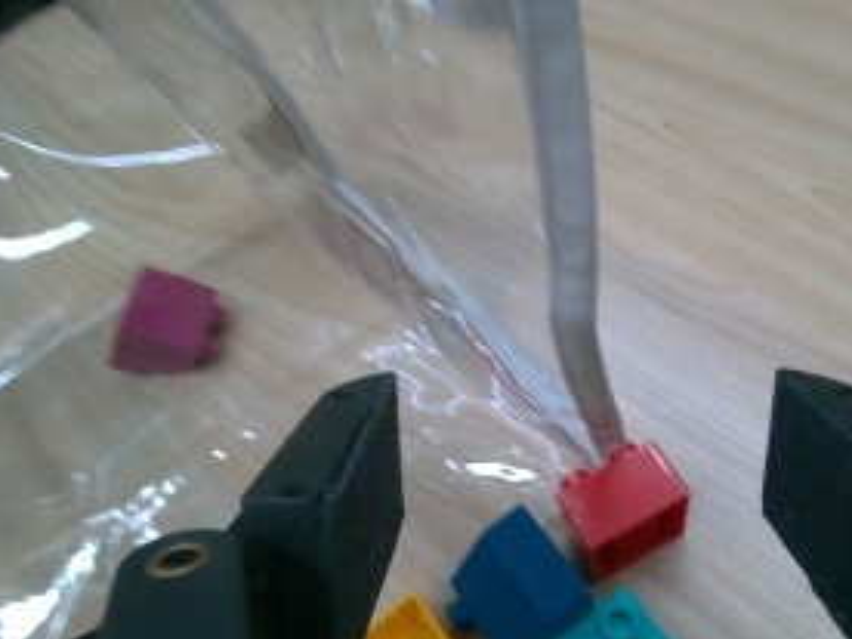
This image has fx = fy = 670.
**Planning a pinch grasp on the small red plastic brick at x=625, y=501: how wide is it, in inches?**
Approx. 1.2 in.

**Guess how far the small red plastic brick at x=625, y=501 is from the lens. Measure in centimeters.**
Approx. 17.9 cm.

